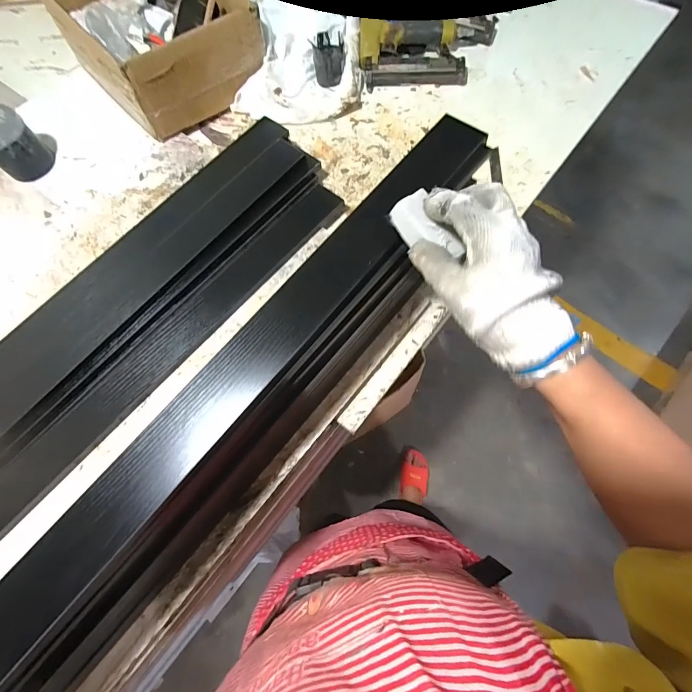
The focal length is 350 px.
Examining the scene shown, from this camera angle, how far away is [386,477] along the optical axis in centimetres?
129.1

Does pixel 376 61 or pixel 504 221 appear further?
pixel 376 61

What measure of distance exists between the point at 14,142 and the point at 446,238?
0.679 meters

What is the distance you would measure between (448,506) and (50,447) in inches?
48.24

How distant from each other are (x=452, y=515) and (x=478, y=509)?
99mm

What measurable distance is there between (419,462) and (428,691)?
113.7 centimetres

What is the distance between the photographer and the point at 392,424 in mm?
1314

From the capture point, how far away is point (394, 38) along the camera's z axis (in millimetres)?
656

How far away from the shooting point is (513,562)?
4.021ft

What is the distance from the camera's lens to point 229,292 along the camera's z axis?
511 mm

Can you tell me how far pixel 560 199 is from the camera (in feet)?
6.299

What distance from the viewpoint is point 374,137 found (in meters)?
0.628

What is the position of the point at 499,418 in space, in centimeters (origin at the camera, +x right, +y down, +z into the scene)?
(56.7, 26.8, 130.5)

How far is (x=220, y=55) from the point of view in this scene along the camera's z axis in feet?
1.921

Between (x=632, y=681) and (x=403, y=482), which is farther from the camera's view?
(x=403, y=482)

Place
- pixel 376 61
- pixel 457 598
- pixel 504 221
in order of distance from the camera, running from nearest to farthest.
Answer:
1. pixel 457 598
2. pixel 504 221
3. pixel 376 61

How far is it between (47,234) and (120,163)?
0.170 m

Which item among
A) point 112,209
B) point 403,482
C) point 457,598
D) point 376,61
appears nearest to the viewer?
point 457,598

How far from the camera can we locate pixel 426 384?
4.333 ft

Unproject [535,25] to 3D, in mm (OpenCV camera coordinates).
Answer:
(379, -642, 710)

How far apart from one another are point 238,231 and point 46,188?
363 millimetres

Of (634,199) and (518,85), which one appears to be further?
(634,199)

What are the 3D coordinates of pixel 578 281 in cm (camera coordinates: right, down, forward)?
(109.2, -30.1, 165.9)
